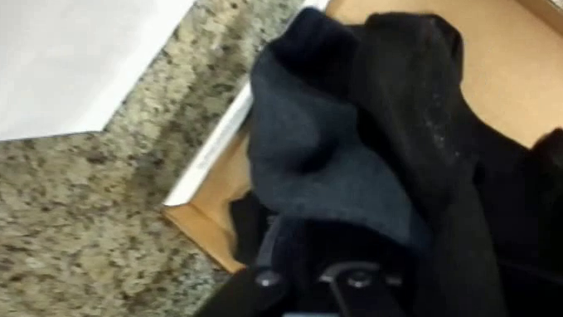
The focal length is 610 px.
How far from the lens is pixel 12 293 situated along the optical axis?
1.719ft

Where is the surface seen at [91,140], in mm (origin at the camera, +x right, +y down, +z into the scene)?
(-178, -16, 592)

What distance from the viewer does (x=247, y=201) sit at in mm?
548

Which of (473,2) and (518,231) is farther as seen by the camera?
(473,2)

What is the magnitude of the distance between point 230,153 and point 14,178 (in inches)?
8.79

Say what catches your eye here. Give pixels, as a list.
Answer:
- sock (326,155)

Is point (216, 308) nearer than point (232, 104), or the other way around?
point (216, 308)

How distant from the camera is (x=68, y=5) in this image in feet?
1.30

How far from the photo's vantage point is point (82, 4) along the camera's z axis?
0.41 meters

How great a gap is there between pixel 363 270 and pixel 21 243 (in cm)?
54.5

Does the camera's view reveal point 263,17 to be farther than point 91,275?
No

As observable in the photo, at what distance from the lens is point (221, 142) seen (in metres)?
0.55

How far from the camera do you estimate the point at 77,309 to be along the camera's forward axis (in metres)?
0.57

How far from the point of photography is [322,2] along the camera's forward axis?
0.51 meters

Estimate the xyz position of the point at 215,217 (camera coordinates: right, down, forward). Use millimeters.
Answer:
(-60, 55, 563)

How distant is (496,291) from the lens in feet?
0.41

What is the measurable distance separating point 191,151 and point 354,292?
1.508 ft

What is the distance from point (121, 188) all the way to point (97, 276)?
3.70 inches
